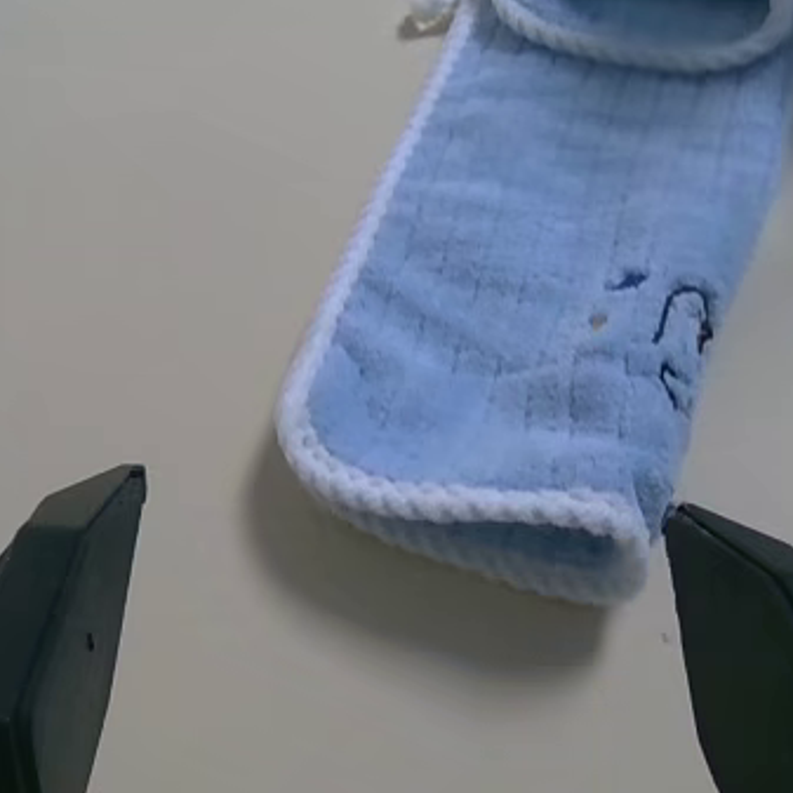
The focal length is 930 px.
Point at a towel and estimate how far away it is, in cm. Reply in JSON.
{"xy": [495, 387], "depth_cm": 24.3}
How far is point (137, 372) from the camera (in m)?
0.272
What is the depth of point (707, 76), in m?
0.292
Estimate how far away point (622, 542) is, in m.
0.200
